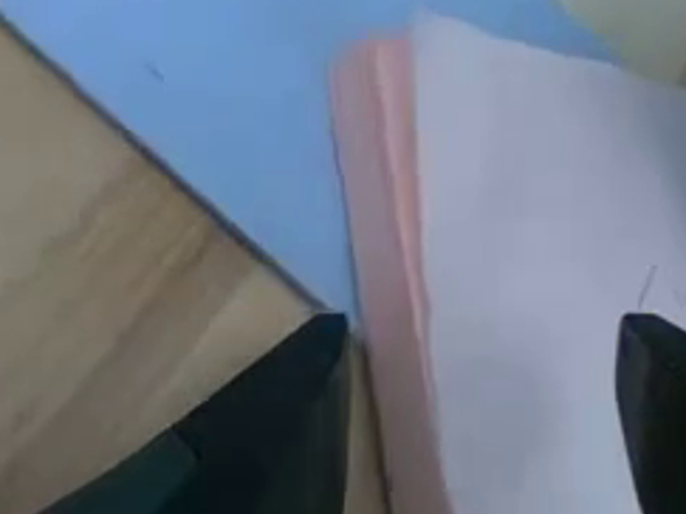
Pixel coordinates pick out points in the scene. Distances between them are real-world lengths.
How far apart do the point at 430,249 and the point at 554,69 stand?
0.134 feet

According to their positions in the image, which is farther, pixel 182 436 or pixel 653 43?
pixel 653 43

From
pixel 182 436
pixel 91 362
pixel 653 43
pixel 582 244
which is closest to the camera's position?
pixel 182 436

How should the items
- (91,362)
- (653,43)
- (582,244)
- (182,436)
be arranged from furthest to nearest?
(653,43)
(582,244)
(91,362)
(182,436)

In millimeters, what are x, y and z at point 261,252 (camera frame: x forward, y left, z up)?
(107, 9, 1)

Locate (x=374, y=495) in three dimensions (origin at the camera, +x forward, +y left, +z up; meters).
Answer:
(0.107, -0.004, -0.027)

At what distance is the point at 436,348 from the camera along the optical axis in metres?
0.107

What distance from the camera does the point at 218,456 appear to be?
0.071 m

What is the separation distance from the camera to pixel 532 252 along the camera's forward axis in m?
0.120

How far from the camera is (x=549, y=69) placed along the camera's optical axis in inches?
5.19

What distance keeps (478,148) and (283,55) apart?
0.028 meters

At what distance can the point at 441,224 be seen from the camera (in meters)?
0.112

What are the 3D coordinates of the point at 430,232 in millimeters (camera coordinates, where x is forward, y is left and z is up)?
(111, -11, 3)

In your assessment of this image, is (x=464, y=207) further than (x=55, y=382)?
Yes

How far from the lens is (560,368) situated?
0.385 ft

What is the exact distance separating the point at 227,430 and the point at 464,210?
5.1 cm

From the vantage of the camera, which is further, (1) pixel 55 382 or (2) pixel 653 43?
(2) pixel 653 43

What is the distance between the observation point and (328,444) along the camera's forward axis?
0.088 metres

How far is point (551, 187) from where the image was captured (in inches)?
4.92

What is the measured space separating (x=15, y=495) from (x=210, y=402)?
0.022 meters

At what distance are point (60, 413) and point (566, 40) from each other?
0.098 meters

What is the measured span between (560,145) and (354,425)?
0.051m

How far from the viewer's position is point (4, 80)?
0.320 ft
